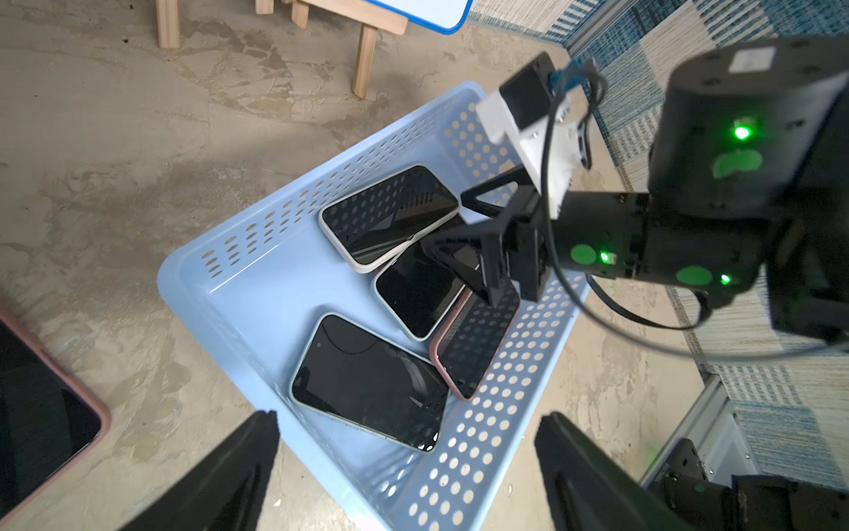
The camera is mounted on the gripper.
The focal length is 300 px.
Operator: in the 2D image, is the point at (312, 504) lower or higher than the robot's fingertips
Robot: lower
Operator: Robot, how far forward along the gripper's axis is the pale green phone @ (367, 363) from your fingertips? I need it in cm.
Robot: roughly 13.3 centimeters
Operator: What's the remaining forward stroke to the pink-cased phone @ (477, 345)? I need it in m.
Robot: roughly 0.177 meters
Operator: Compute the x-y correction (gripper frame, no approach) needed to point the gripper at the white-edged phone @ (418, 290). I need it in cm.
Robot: 0.7 centimeters to the right; 7.0 centimeters down
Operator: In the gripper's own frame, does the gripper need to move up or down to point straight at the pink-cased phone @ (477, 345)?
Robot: down
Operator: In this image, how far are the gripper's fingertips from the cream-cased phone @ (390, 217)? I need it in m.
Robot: roughly 0.225 meters
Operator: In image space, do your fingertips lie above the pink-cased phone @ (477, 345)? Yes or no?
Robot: no
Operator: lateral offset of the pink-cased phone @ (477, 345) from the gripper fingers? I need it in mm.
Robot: 69 millimeters to the right
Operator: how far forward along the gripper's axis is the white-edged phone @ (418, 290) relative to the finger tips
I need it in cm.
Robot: roughly 18.4 centimeters
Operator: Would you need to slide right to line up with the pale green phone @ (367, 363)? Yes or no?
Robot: no
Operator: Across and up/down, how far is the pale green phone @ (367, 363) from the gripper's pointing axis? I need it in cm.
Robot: 3.9 centimeters to the left; 10.8 centimeters down
